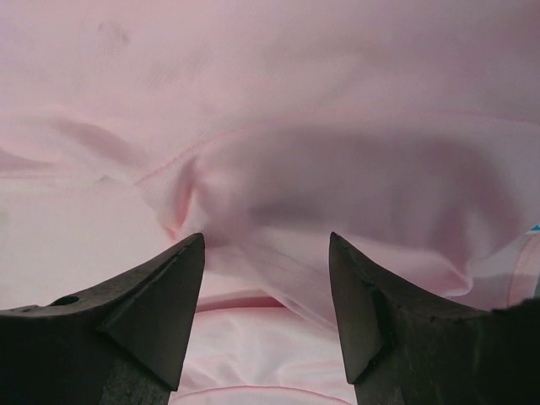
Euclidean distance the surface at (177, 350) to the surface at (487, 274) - 15cm.
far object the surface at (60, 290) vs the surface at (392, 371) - The surface at (60, 290).
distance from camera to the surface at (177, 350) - 11cm.
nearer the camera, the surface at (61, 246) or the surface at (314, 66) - The surface at (314, 66).
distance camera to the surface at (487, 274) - 17cm.
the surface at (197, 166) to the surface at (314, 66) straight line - 7cm.
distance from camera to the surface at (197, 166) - 16cm.
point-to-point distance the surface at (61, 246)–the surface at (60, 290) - 4cm.
